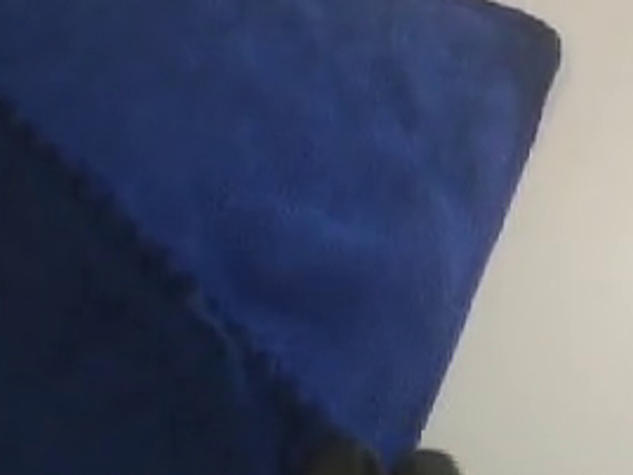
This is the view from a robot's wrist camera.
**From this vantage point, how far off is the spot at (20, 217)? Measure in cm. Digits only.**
30.0

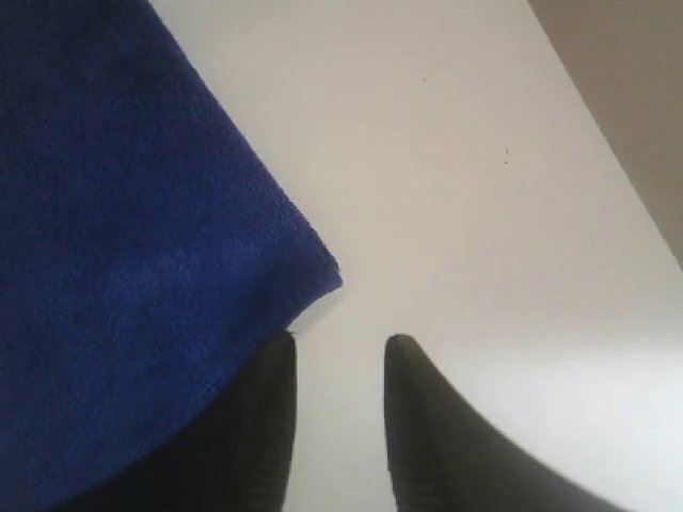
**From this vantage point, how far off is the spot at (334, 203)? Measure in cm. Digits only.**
22.0

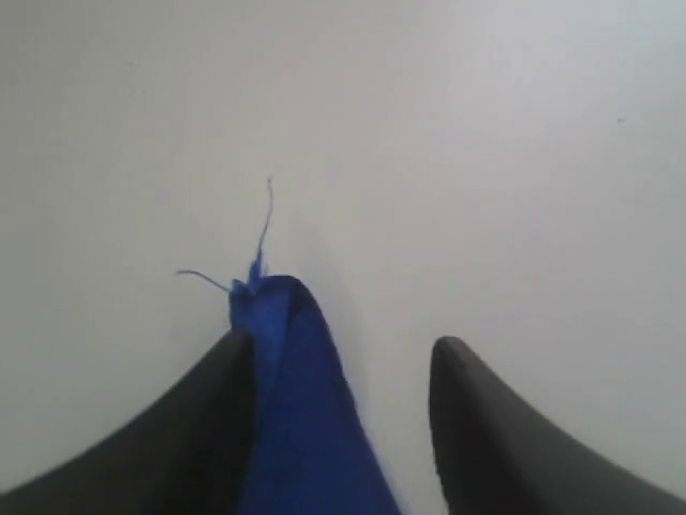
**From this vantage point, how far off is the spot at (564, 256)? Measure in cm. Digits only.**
19.3

